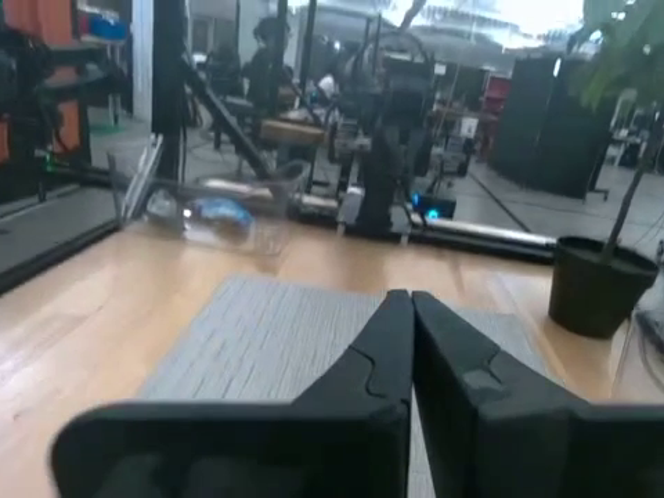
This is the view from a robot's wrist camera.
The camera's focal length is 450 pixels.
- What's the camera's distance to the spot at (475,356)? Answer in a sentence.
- The range from the camera to the spot at (475,356) is 0.07 m.
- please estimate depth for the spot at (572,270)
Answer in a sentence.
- Measured from the camera, the spot at (572,270) is 0.51 m away.
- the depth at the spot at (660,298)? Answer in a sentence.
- The depth of the spot at (660,298) is 2.94 m.
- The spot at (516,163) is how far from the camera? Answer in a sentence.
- By my estimate, the spot at (516,163) is 4.49 m from the camera.
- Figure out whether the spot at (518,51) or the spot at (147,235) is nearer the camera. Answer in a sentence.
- Of the spot at (147,235) and the spot at (518,51), the camera is closer to the spot at (147,235).
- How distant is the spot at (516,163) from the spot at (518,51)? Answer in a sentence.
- From the spot at (518,51) to the spot at (516,163) it is 1.08 m.
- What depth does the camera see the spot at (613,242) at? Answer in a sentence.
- The camera is separated from the spot at (613,242) by 0.53 m.
